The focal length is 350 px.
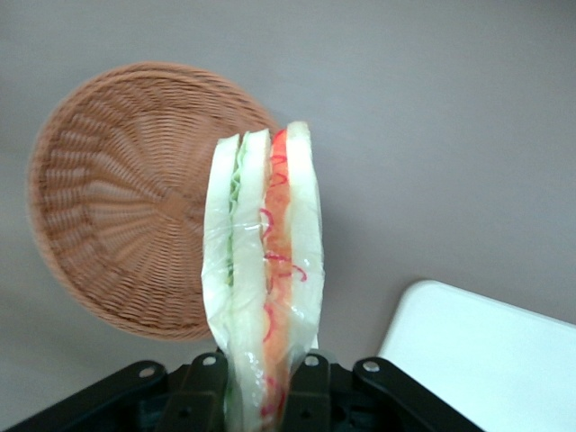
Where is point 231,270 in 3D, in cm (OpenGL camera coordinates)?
(-2.1, -1.8, -12.5)

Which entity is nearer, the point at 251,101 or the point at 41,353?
the point at 251,101

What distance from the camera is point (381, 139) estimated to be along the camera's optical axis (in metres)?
0.40

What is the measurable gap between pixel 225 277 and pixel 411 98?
0.34m

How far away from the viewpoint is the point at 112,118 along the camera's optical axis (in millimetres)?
379

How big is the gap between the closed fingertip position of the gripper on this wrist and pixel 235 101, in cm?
24.5

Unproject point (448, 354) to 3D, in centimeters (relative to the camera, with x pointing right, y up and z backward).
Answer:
(20.1, -16.9, -44.1)

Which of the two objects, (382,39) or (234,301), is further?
(382,39)

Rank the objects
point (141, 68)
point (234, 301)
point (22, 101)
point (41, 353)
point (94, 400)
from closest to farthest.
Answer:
point (94, 400) → point (234, 301) → point (141, 68) → point (22, 101) → point (41, 353)

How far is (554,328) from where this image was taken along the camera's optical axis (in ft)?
1.41

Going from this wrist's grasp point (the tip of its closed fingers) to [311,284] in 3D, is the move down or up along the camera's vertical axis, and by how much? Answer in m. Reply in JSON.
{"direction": "up", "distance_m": 0.030}

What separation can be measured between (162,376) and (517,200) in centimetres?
43.3

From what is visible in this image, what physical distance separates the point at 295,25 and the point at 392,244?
0.27 metres

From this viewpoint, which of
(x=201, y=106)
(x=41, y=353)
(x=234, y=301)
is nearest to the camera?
(x=234, y=301)

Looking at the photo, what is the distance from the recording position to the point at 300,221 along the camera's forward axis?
0.13 meters

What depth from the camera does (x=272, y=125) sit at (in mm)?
340

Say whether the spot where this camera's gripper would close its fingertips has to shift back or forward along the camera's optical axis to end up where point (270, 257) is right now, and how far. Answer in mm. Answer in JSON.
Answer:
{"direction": "back", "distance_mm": 39}

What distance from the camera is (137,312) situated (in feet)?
1.31

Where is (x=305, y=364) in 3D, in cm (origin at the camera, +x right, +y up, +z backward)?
(0.5, -4.8, -11.5)

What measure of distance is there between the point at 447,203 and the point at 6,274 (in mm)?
552

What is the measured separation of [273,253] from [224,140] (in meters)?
0.06

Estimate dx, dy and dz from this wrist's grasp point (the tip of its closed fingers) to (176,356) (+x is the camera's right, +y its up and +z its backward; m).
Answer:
(-0.136, -0.125, -0.291)

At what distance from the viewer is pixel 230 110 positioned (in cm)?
35.7

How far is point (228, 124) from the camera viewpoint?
383 millimetres

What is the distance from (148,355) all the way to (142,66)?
0.35m

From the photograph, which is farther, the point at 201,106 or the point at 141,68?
the point at 201,106

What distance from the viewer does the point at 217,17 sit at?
0.38m
